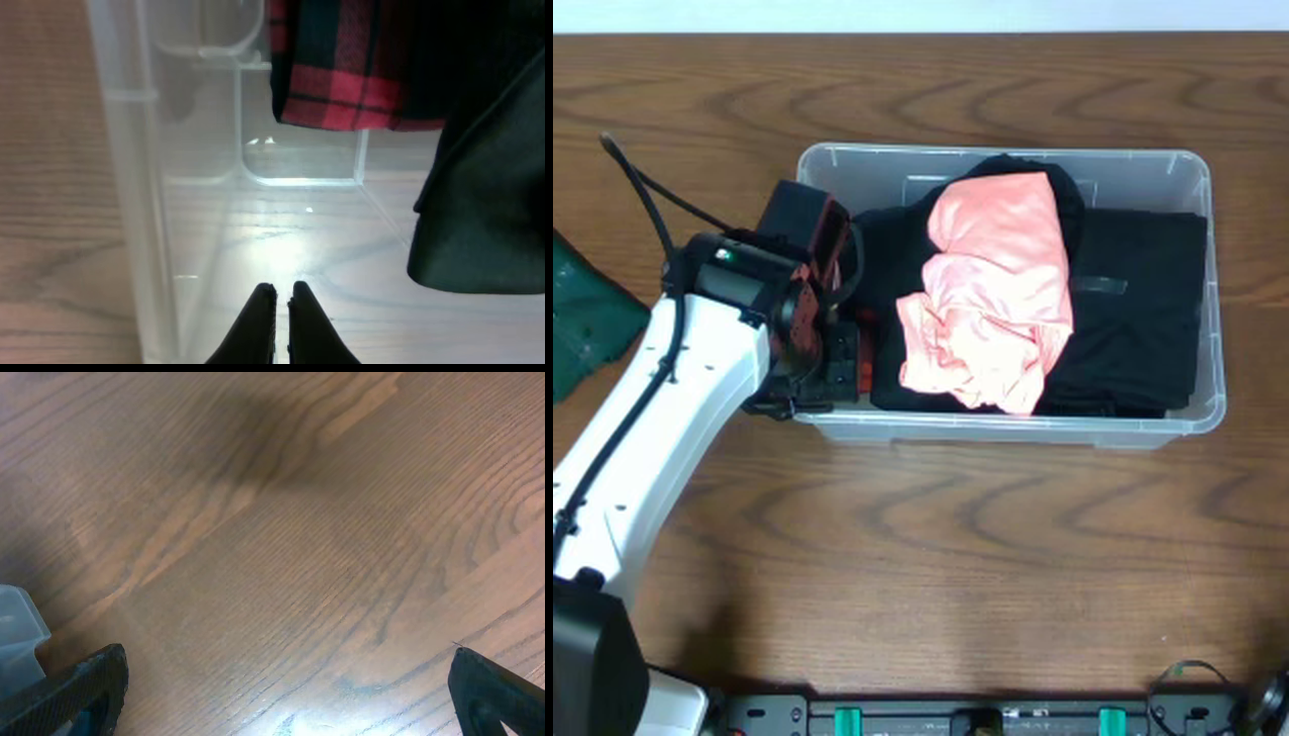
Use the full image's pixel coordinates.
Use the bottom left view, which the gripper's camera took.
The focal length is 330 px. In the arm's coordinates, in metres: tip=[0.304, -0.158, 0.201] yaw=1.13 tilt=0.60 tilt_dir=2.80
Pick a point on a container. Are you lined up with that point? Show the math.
Container: at (3, 629)
Spot straight below the gripper: (305, 628)
Gap right in the image ≈ -0.291 m
Gap up in the image ≈ -0.005 m
Image right, in the arm's axes = (cos(yaw), sin(yaw)) = (cos(1.13), sin(1.13)) = (0.427, 0.904)
Image up, in the arm's axes = (-sin(yaw), cos(yaw)) = (-0.904, 0.427)
Move = gap right × image right + gap up × image up = -0.291 × (0.427, 0.904) + (-0.005) × (-0.904, 0.427) = (-0.120, -0.265) m
New position = tip + move = (0.304, -0.158) + (-0.120, -0.265) = (0.184, -0.423) m
Distance to move = √((-0.120)² + (-0.265)²) = 0.291 m
Lined up (within 0.02 m)? 0.291 ≥ 0.02, so no
